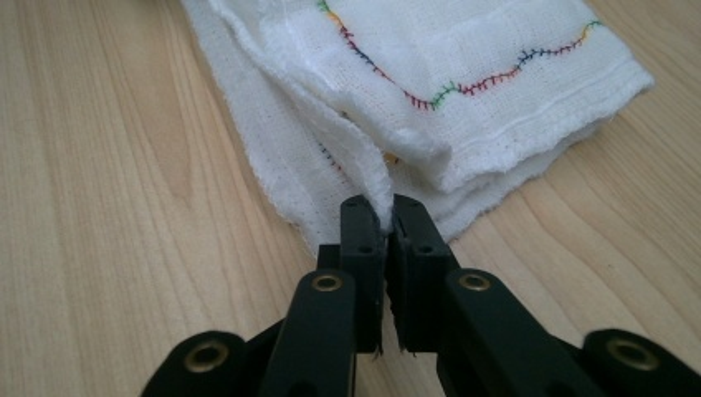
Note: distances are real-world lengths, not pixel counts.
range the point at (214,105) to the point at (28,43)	3.3in
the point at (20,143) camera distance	4.9in
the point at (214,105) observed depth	5.4in
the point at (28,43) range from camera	5.7in
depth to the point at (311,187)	3.9in
